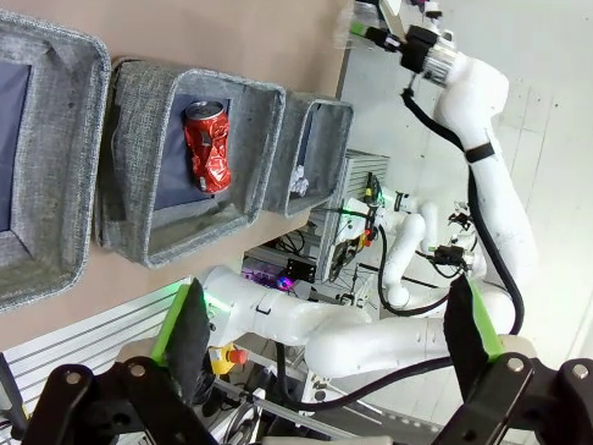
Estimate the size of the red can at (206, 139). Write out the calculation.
Real size: about 12.6 cm
Edges: (205, 101), (209, 192)
Size in the image = sqrt((209 - 205)^2 + (192 - 101)^2) = 91 px
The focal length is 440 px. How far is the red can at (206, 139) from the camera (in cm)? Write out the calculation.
Distance from the camera = focal length * real size / size in the image = 440 * 12.6 / 91 = 60.9 cm
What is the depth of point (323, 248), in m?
2.033
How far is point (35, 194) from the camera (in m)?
0.370
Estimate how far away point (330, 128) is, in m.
1.021
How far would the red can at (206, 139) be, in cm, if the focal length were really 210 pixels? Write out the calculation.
Distance from the camera = focal length * real size / size in the image = 210 * 12.6 / 91 = 29.1 cm
